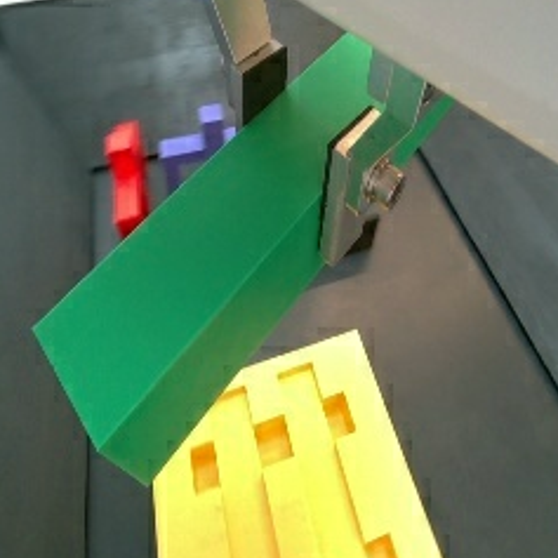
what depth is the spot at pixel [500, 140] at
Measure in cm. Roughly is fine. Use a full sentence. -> The spot at pixel [500, 140] has a depth from the camera of 54 centimeters.
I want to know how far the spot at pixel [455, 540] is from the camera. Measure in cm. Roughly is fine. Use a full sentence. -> In camera coordinates, the spot at pixel [455, 540] has a depth of 36 centimeters.
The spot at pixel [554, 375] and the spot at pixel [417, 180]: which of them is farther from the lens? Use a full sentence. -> Of the spot at pixel [554, 375] and the spot at pixel [417, 180], the more remote from the camera is the spot at pixel [417, 180].
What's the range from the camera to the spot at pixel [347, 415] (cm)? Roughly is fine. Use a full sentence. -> In this image, the depth of the spot at pixel [347, 415] is roughly 38 centimeters.
